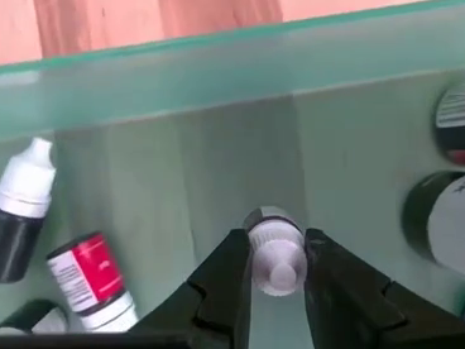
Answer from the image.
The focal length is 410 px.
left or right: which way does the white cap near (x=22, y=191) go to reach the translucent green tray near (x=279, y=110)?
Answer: right
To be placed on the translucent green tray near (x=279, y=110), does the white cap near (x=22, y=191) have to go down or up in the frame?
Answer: up
